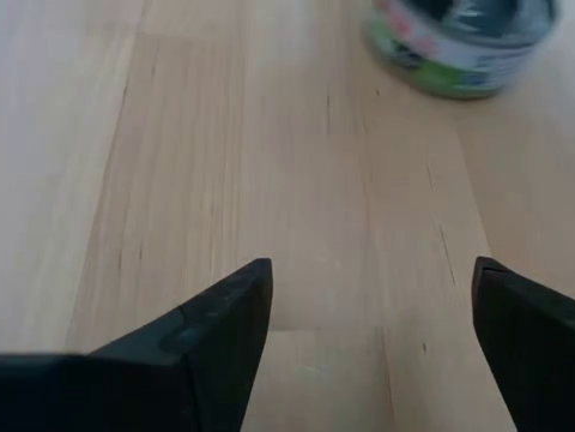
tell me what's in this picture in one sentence two black gripper fingers reach over a pale wooden surface, with a short can with a green, white and pink label partly in view at the top right.
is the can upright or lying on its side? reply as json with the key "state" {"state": "upright"}
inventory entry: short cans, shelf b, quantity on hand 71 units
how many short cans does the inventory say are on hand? 71 units
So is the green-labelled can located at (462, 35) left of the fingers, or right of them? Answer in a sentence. Aligning the TCP with the green-labelled can located at (462, 35) requires a shift to the right.
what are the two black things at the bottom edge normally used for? gripping and picking things up
